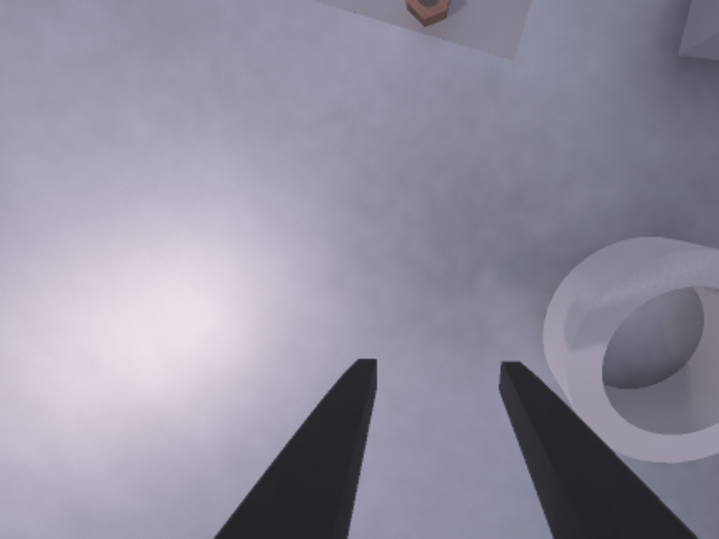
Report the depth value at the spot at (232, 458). Looks like 27.9cm.
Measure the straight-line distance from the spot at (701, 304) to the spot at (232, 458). About 30.5cm apart.
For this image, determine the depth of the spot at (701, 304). Close to 20.2cm.
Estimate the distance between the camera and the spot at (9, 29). It's roughly 24.9cm from the lens.
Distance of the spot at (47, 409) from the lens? Estimated at 29.6cm.
